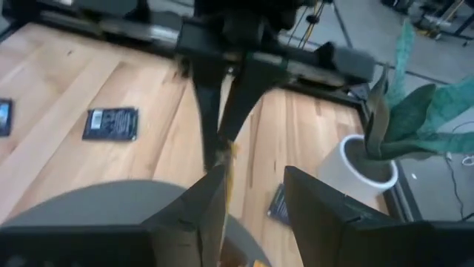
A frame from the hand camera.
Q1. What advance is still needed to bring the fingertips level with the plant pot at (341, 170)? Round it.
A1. 22 centimetres

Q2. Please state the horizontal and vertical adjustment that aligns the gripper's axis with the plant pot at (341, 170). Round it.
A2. 15 centimetres to the right, 12 centimetres down

